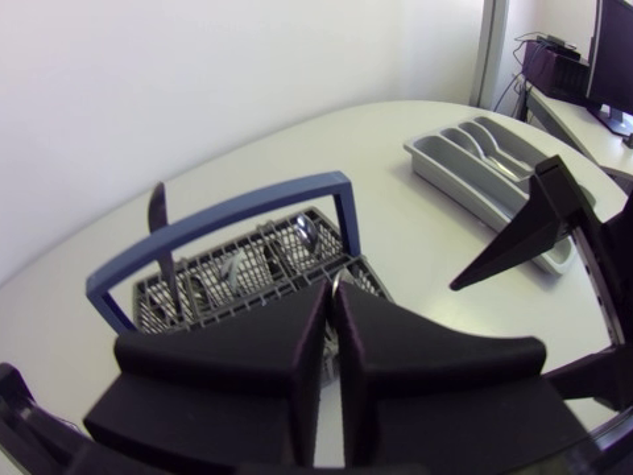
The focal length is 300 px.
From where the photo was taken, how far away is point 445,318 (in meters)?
0.343

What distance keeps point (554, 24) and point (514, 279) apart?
1.962 m

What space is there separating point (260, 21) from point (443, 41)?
69.8cm

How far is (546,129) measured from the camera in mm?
898

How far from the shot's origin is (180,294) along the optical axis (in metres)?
0.252

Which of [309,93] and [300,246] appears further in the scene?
[309,93]

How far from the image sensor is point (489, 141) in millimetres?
543

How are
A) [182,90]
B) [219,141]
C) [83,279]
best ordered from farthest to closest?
[219,141] > [182,90] > [83,279]

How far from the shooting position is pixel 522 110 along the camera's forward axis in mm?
1053

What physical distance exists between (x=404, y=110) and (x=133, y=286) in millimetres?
746

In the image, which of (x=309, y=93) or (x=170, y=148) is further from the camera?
(x=309, y=93)

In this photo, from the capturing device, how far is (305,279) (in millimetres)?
260

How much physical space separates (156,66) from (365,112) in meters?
0.525

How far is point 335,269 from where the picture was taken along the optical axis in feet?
0.863

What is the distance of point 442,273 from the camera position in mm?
388

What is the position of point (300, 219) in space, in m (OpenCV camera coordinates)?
(-0.015, -0.016, 0.270)

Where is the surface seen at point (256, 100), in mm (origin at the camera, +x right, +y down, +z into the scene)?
(-141, -309, 623)
